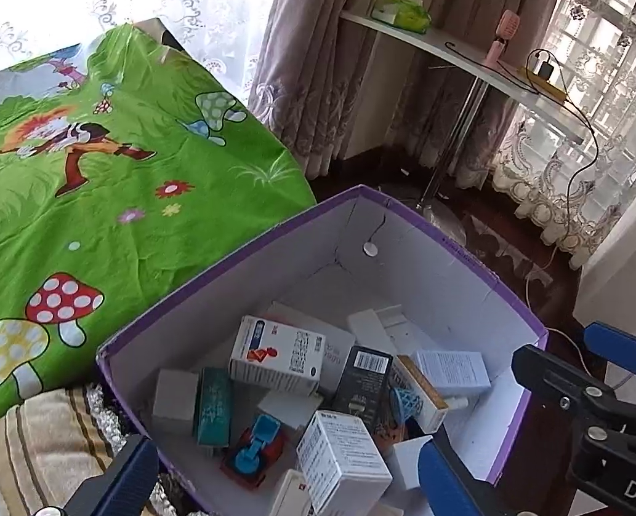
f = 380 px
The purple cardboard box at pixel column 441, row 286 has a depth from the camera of 38.5cm.
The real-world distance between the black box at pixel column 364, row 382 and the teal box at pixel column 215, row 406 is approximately 12.4cm.
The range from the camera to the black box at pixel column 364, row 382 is 30.1cm.
